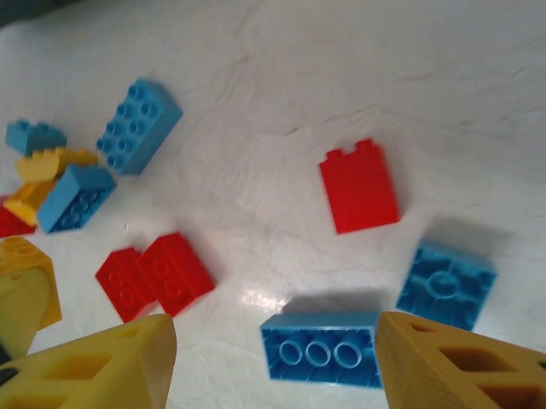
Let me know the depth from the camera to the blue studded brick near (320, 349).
~17.7cm

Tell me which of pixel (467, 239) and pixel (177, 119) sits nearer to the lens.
pixel (467, 239)

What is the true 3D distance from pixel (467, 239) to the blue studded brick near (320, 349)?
~9.2cm

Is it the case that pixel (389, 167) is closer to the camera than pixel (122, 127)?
yep

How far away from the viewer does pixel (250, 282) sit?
~21.6cm

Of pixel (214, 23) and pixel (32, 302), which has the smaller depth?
pixel (32, 302)

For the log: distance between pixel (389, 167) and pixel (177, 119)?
~14.3cm

